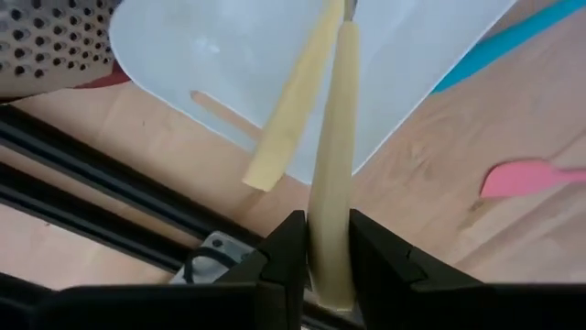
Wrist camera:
1. From this vantage point, how far off is the cream utensil near column 334, row 137, in metres? Leave out the unit.
0.096
2. Please compute the straight-line distance between the spot at column 42, row 15 and the cream utensil near column 334, row 137. Use metres. Leave out the unit.
0.125
3. How far from the camera would you say the spot at column 547, row 51 is, in metres? Leave out the unit.
0.219
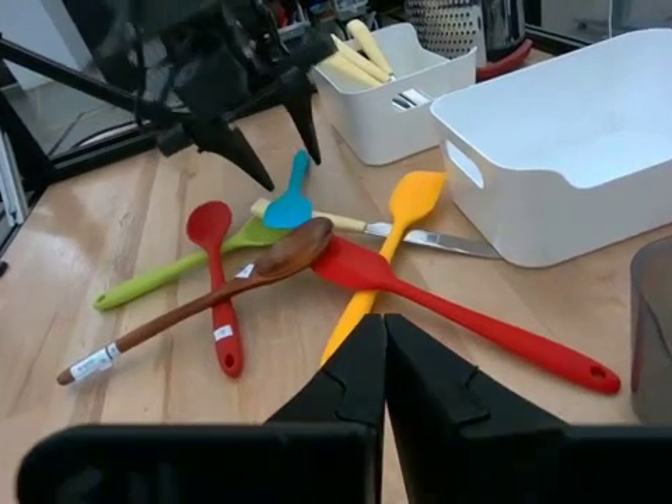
4. From this vantage point, how far off is the spot at column 531, row 177, in metres? Leave out the unit.
0.255
5. Please compute the straight-line distance between the spot at column 478, row 115 and the wooden spoon near column 209, row 297. Use metres. Leave out the unit.
0.249
6. How far from the camera would you say the wooden spoon near column 209, row 297 is, in metres? Leave out the unit.
0.333
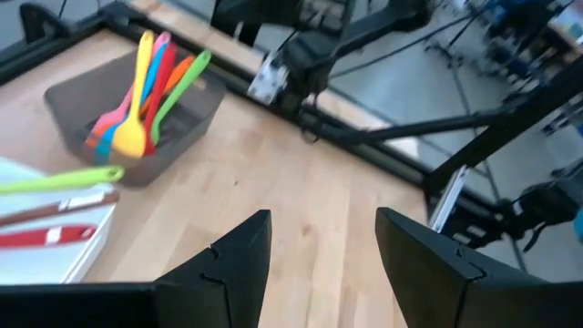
7. From this vantage point, how far off is the grey bin near column 86, row 91, in metres? Leave out the unit.
0.374
8. Please compute the straight-line distance between the grey bin near column 86, row 91 and the spot at column 143, row 61. Use metres. Leave out the unit.
0.083
9. How far from the camera would you say the spot at column 143, row 61 is, in metres? Leave out the unit.
0.411
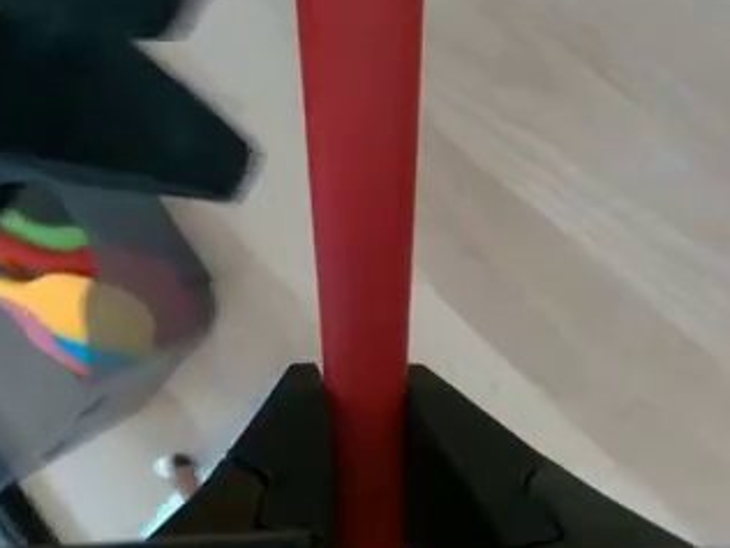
10. From this vantage point, how far off is the red utensil near column 354, row 139, in metres? Leave out the unit.
0.089
11. Please compute the straight-line distance between the spot at column 703, row 274 and the red utensil near column 354, row 139. Use metres. Leave out the unit.
0.179
12. How far from the camera would you say the spot at column 114, row 357 is, in metres? Leave out the unit.
0.290
